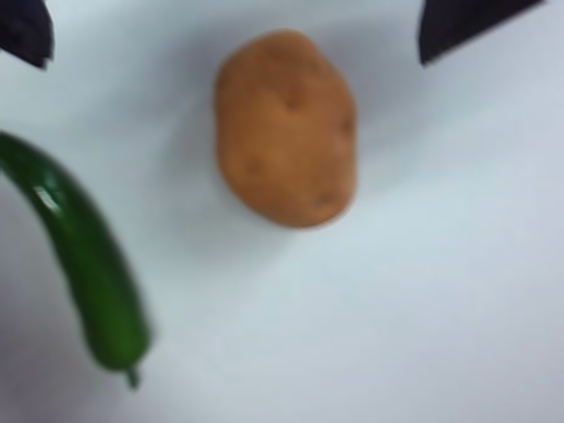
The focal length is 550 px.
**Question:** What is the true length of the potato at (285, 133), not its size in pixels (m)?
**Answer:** 0.085 m

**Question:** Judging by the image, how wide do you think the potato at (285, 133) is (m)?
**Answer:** 0.059 m

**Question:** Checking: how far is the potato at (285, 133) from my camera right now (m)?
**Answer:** 0.217 m

